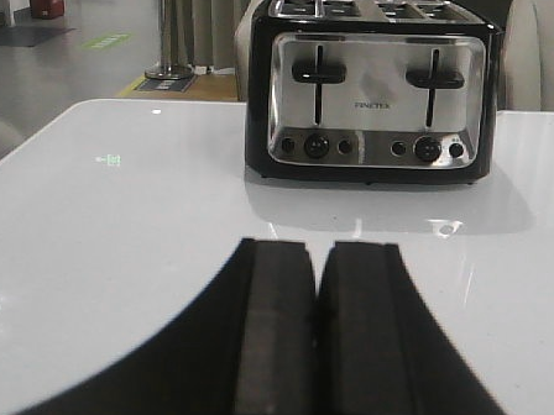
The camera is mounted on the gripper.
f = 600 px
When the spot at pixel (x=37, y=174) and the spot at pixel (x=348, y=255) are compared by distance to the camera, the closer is the spot at pixel (x=348, y=255).
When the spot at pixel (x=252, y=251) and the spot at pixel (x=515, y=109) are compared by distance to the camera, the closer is the spot at pixel (x=252, y=251).
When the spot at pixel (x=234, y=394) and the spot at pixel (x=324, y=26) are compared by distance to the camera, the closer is the spot at pixel (x=234, y=394).
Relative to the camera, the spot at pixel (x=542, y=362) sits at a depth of 399 millimetres.
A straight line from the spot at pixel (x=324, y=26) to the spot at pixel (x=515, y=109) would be 834 millimetres long.
